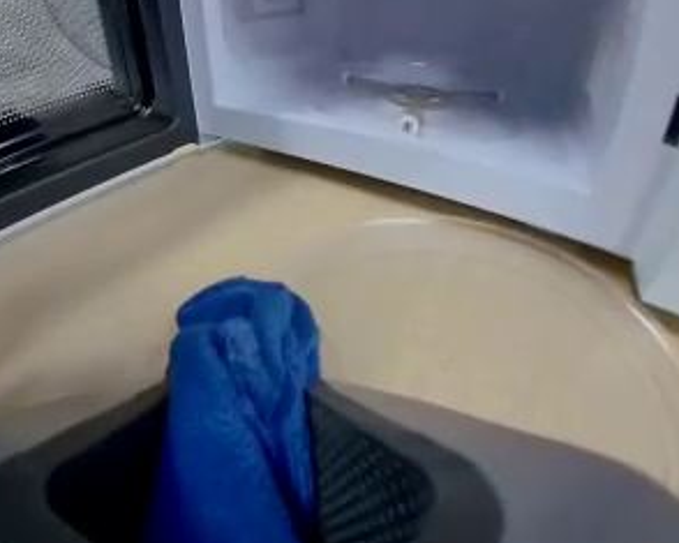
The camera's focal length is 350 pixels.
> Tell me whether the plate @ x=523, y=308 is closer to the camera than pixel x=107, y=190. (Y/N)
Y
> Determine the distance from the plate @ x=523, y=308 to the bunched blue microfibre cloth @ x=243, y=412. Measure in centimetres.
14.9
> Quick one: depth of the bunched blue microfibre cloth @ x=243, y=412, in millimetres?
97
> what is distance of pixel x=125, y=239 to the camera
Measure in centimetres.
19.3
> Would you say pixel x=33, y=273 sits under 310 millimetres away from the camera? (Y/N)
Y
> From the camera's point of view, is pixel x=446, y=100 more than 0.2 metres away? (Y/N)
Y
